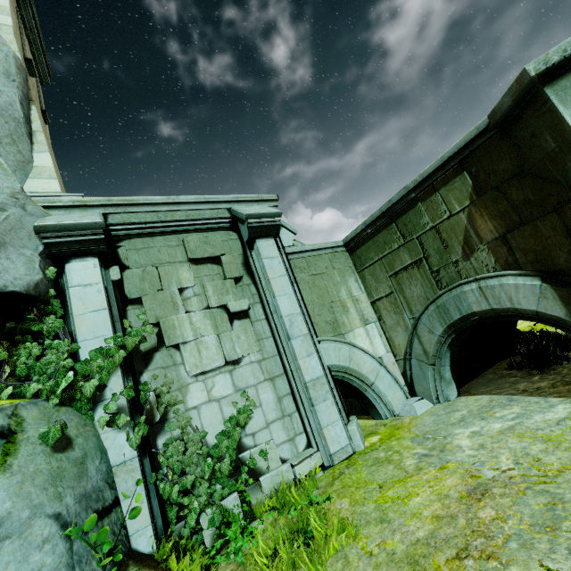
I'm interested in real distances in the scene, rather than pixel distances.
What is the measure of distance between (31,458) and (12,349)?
1477 millimetres

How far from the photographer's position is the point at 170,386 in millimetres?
5004

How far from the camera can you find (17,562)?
104 inches

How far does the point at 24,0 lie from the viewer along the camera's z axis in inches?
342

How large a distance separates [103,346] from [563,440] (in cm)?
665

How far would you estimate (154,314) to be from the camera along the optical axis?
529 centimetres

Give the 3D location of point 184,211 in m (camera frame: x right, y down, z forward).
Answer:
(-2.18, -1.61, 6.16)

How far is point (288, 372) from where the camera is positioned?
580 cm

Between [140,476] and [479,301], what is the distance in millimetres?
6486

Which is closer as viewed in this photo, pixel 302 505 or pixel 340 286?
pixel 302 505

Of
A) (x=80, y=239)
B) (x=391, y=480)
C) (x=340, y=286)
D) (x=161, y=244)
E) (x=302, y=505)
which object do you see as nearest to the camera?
(x=302, y=505)

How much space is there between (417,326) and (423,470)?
335 cm

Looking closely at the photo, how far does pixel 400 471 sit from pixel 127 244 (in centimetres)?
622

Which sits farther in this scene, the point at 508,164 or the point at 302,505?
the point at 508,164

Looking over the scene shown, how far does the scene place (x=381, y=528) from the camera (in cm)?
338

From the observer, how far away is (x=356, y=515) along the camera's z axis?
3.80 metres

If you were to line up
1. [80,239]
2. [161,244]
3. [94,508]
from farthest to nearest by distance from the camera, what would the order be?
[161,244] → [80,239] → [94,508]

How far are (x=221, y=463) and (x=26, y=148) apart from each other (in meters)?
6.98

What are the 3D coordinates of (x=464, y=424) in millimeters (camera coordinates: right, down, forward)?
(3277, 2542, 5230)

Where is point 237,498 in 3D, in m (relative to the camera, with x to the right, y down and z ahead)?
(-0.78, 3.48, 4.68)

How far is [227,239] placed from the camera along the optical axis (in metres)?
6.60

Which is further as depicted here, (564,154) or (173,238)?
(173,238)

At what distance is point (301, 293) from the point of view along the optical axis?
279 inches
